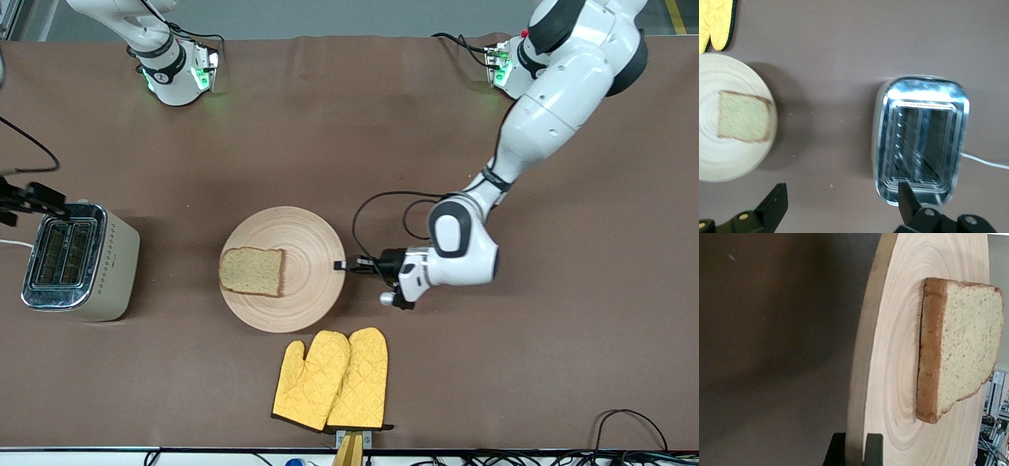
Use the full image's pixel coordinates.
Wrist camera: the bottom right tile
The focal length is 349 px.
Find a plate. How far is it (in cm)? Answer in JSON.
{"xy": [901, 296], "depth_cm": 21.6}
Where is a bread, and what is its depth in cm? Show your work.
Pixel: (961, 341)
Edges: (955, 404), (964, 282)
Apparent size = √((964 - 955)² + (404 - 282)²) = 122 px
Physical size ≈ 9.6 cm
Distance from the camera = focal length × physical size / apparent size = 349 × 9.6 / 122 = 27.5 cm
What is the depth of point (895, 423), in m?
0.23
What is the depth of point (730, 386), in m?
0.20
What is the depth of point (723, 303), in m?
0.18
